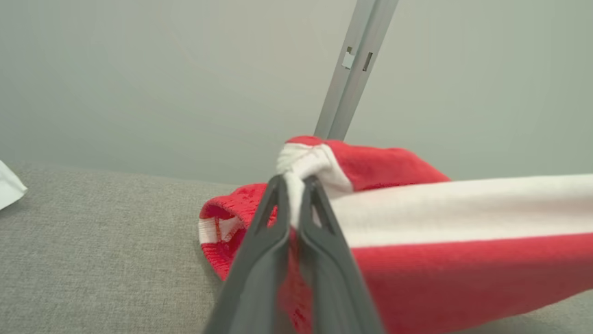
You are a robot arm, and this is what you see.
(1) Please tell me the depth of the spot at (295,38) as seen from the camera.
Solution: It's about 51.4 centimetres away.
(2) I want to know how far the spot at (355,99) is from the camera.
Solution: The spot at (355,99) sits about 58.8 centimetres away.
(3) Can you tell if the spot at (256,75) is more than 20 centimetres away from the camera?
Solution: yep
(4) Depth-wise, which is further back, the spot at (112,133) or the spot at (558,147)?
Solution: That would be the spot at (558,147).
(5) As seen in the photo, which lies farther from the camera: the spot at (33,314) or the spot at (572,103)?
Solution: My answer is the spot at (572,103).
